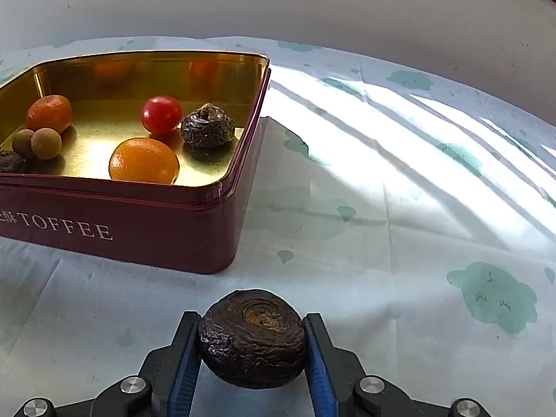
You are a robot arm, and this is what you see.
1. Looking at the picture, what's the actual width of the dark wrinkled fruit (millimetres)? A rough figure will do. Just the number.
35
